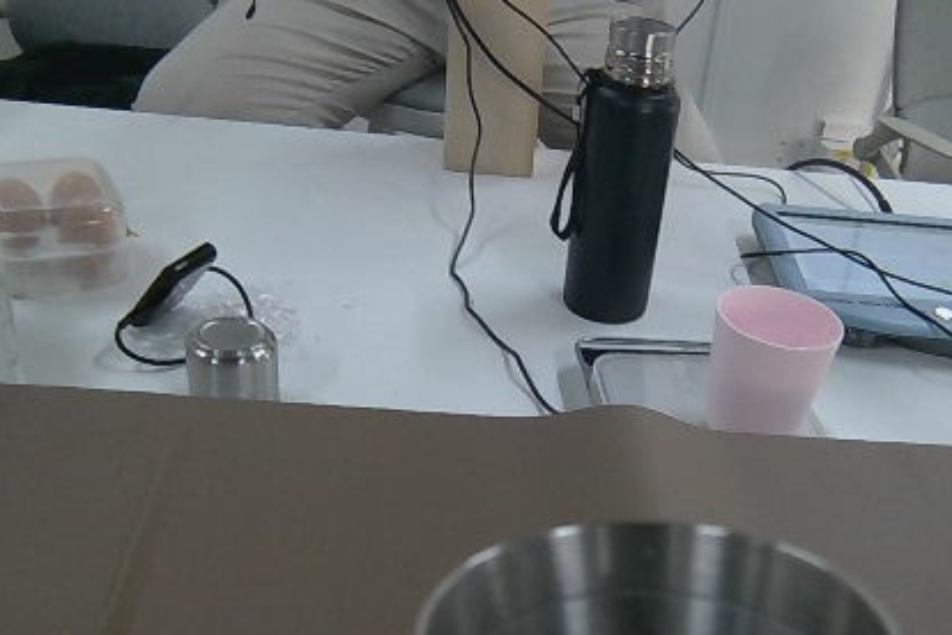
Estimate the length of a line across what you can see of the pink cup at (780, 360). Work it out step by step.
Physical span: about 6.8 cm
Edges: (711, 354), (827, 365)
Apparent span = sqrt((827 - 711)^2 + (365 - 354)^2) = 117 px
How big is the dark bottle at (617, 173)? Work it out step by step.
Physical span: about 23.1 cm
Edges: (593, 318), (644, 18)
Apparent span = sqrt((644 - 593)^2 + (318 - 18)^2) = 304 px
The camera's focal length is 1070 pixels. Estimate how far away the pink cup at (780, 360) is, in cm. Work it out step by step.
Depth = focal length * physical span / apparent span = 1070 * 6.8 / 117 = 62.2 cm
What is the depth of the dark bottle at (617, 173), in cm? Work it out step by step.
Depth = focal length * physical span / apparent span = 1070 * 23.1 / 304 = 81.3 cm
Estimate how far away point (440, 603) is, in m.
0.209
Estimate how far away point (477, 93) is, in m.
1.060
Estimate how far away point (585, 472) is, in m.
0.512
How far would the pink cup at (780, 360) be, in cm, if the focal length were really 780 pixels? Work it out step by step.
Depth = focal length * physical span / apparent span = 780 * 6.8 / 117 = 45.3 cm
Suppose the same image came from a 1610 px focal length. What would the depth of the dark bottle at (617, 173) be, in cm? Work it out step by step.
Depth = focal length * physical span / apparent span = 1610 * 23.1 / 304 = 122.3 cm
